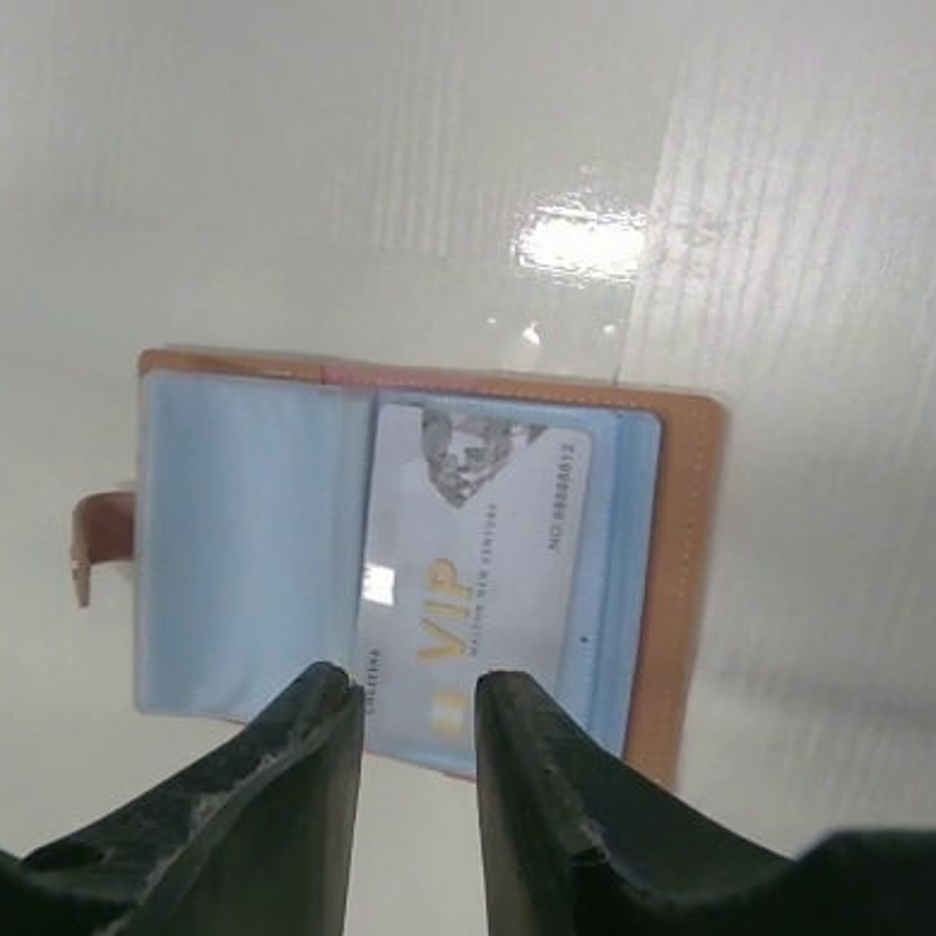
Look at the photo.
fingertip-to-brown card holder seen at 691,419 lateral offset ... 60 mm to the right.
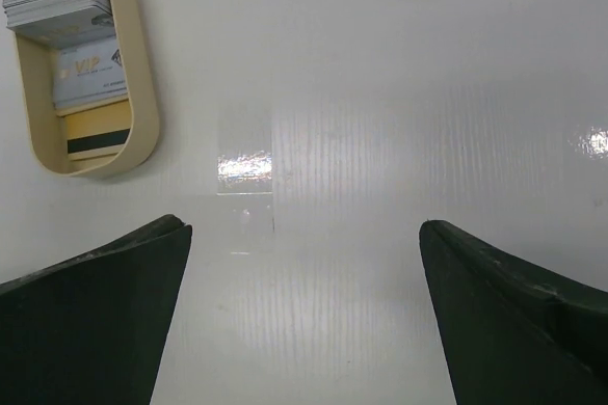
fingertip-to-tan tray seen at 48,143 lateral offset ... 226 mm to the left.
